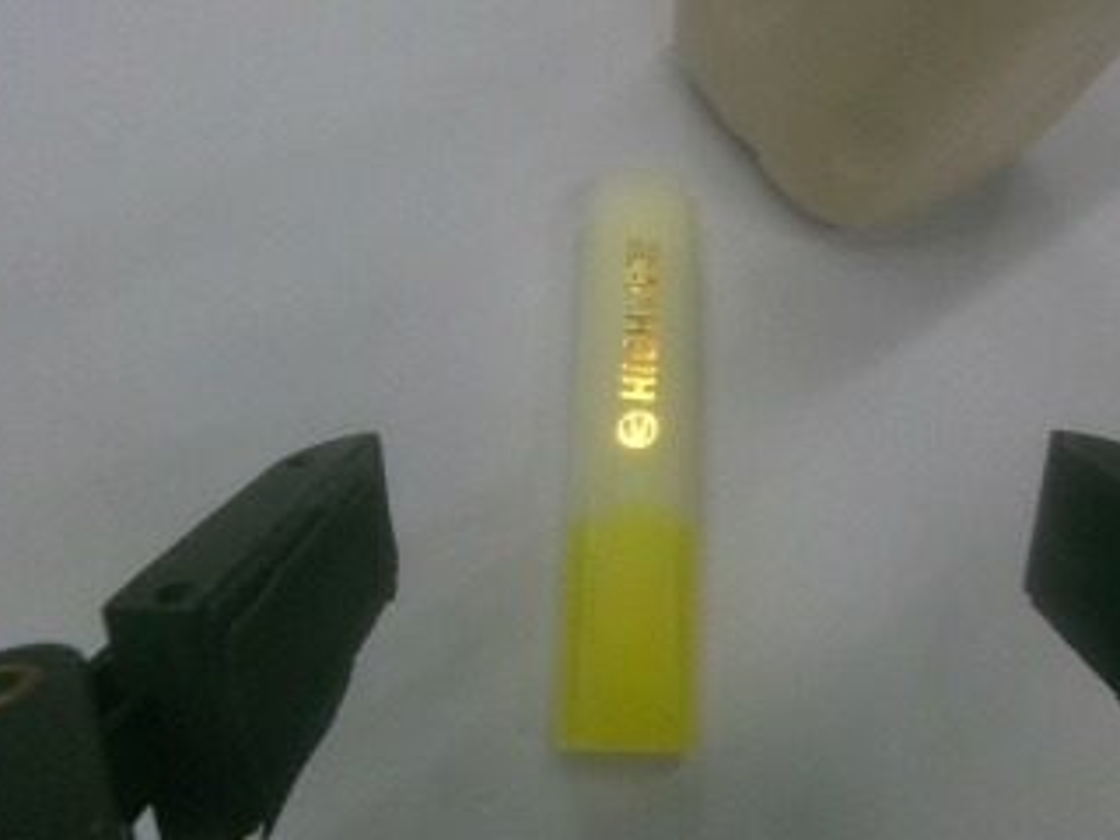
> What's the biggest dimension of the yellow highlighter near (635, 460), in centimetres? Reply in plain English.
I'd say 11.7 cm.
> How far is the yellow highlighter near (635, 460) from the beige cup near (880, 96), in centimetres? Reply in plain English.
Around 8.3 cm, point to point.
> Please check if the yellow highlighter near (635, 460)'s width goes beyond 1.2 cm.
yes
